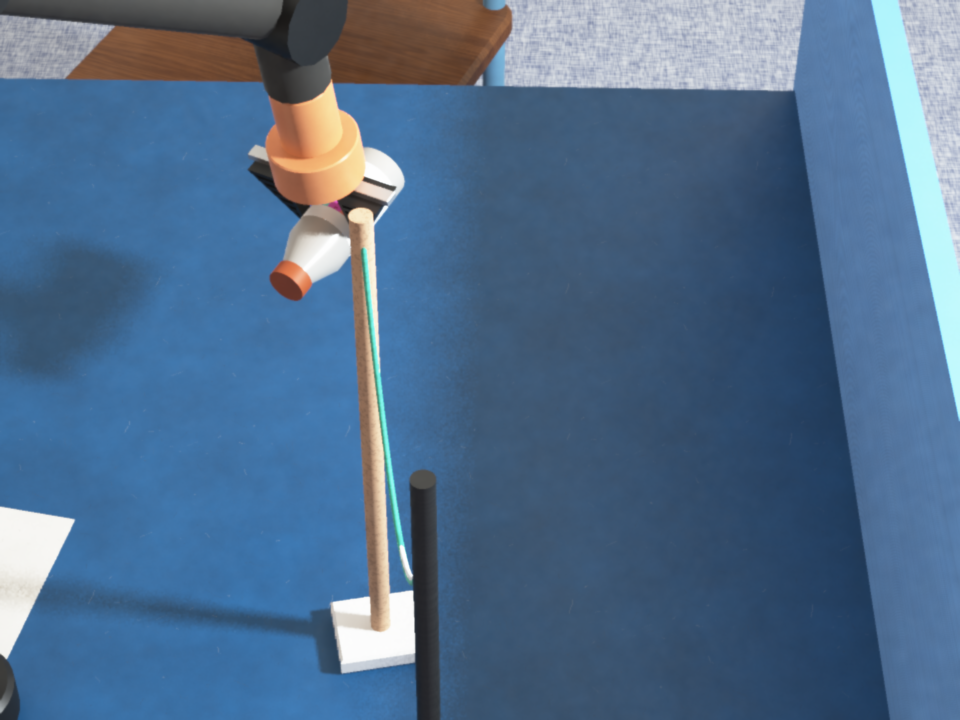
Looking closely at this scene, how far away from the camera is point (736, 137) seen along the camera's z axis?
193.6 centimetres

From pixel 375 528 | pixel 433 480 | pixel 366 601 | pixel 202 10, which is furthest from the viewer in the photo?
pixel 366 601

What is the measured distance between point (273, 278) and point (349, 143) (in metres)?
0.124

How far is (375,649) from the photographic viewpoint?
1.467 meters

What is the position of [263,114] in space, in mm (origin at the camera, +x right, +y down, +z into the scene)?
(-210, -238, 1961)

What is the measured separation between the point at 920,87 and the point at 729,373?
1.581 metres

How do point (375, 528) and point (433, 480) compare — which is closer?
point (433, 480)

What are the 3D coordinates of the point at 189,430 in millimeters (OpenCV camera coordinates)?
(-236, 57, 1649)

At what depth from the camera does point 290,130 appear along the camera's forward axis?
4.800ft

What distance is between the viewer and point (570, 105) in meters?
1.973

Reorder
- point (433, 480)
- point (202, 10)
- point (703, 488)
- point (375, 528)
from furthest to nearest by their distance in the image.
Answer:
point (703, 488) > point (375, 528) > point (202, 10) > point (433, 480)

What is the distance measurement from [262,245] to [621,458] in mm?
406

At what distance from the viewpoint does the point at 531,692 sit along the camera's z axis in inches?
57.39

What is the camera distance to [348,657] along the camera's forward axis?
4.795 feet

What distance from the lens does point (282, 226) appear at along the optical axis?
72.37 inches

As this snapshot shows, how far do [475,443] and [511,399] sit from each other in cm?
5.9

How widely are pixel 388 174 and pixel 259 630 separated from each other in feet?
1.202

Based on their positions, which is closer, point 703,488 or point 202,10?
point 202,10

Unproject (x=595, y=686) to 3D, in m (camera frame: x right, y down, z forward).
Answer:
(0.083, 0.236, 1.462)

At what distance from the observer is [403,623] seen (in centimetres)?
148.4

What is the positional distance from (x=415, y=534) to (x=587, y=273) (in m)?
0.741

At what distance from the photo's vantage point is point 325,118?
4.793 ft

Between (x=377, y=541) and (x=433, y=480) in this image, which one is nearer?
(x=433, y=480)
